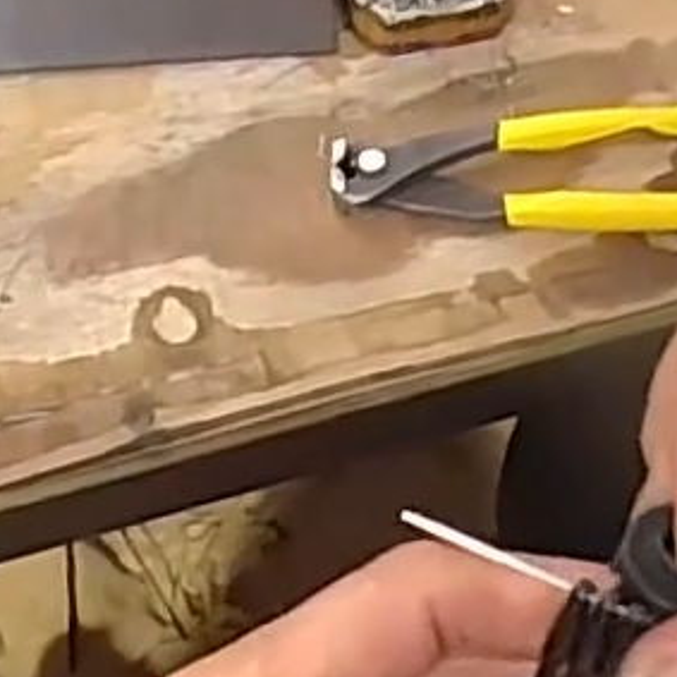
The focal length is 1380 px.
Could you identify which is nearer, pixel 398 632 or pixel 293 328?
pixel 398 632

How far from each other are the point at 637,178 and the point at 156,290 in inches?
6.64

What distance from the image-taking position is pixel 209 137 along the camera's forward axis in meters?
0.494

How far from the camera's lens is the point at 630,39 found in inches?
20.02

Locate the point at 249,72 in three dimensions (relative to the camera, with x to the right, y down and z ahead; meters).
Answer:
(-0.033, -0.099, 0.510)

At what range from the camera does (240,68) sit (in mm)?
511

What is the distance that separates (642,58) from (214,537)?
0.758 meters

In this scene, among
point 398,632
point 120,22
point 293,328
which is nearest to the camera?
point 398,632

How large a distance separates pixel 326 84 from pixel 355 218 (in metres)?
0.064

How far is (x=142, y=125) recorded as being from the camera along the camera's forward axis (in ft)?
1.628

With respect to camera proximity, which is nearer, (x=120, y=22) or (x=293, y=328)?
(x=293, y=328)

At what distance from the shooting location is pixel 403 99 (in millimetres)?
499

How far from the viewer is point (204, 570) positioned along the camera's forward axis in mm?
1168

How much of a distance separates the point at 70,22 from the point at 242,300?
136mm

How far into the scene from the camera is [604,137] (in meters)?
0.475

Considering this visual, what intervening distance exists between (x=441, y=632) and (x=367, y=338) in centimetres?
22.2

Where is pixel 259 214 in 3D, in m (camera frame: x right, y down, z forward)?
(-0.027, -0.043, 0.474)

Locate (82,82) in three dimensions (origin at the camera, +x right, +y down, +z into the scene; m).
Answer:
(-0.094, -0.094, 0.505)

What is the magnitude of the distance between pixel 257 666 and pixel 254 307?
236mm

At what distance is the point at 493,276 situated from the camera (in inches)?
17.92

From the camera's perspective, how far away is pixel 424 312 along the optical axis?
450 mm

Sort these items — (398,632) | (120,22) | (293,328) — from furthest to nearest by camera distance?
(120,22) → (293,328) → (398,632)
